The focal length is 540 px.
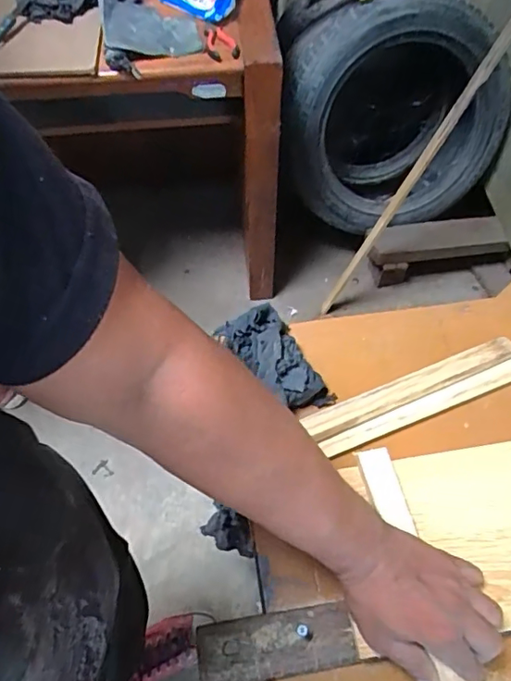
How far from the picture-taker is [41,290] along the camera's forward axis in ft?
0.705

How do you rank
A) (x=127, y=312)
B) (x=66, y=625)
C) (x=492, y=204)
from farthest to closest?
(x=492, y=204) > (x=66, y=625) > (x=127, y=312)

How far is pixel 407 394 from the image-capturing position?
0.562m

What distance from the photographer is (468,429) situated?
22.24 inches

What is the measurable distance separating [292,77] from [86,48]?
0.531m

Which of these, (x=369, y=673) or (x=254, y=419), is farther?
(x=369, y=673)

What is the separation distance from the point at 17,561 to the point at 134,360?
0.364 ft

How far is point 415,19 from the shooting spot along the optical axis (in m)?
1.234

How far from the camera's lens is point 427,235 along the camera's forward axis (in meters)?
1.496

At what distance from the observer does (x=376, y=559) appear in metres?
0.410

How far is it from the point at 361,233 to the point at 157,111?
24.59 inches

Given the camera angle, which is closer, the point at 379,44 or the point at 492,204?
the point at 379,44

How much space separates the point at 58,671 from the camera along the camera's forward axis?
277mm

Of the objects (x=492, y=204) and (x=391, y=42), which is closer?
(x=391, y=42)

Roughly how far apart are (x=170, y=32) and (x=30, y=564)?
98.3cm

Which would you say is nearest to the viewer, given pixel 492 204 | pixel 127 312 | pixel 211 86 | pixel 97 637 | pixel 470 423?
pixel 127 312

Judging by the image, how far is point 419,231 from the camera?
1.500 meters

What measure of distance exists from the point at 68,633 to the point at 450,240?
4.637 ft

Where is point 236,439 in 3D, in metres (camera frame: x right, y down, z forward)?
(-0.011, 0.056, 0.301)

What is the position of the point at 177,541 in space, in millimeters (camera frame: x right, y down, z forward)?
(-185, 478, 1272)

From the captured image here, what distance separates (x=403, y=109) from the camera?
1.459m

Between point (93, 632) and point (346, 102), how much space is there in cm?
146.6

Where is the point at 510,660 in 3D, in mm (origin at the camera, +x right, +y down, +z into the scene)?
(219, 275, 454)
